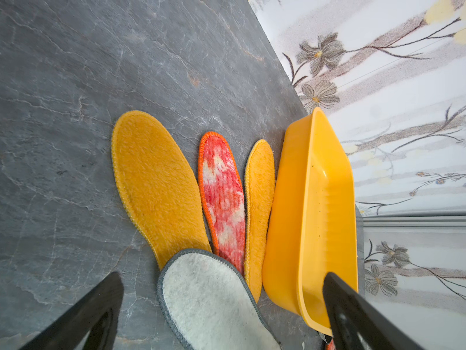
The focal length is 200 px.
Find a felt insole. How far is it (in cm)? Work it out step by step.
Pixel: (154, 175)
Endpoints: (121, 199), (193, 172)
Apparent size = √((193 - 121)² + (199 - 172)²) = 77 px
Real size ≈ 7.8 cm
Depth = focal length × real size / apparent size = 200 × 7.8 / 77 = 20.3 cm
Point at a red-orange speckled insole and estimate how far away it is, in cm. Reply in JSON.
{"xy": [222, 198], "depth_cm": 25.0}
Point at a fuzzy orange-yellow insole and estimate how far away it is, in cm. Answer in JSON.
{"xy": [259, 169], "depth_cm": 31.8}
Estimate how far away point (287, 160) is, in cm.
35.9
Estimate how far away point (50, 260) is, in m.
0.135
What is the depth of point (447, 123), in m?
0.481
